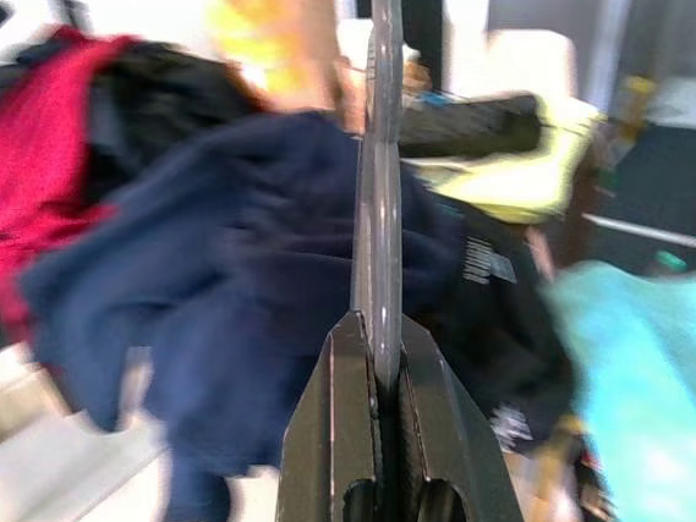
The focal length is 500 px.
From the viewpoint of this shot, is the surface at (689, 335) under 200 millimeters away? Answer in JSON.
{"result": false}
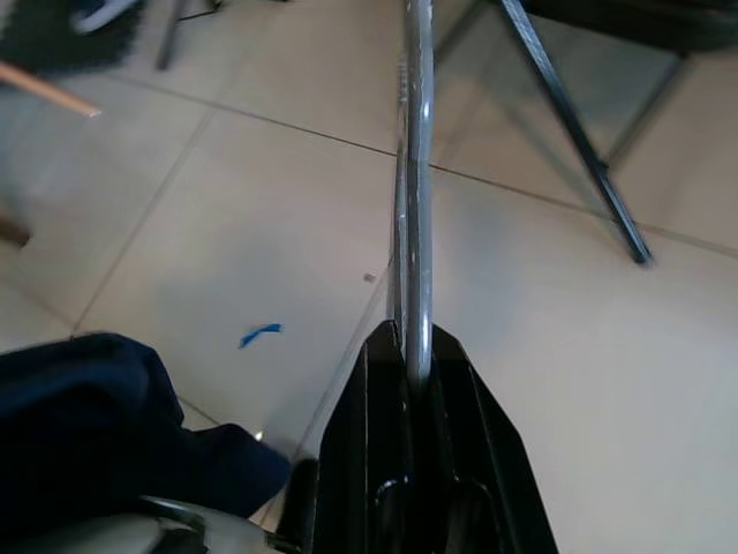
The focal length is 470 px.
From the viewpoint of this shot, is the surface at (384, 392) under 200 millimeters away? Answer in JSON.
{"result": true}
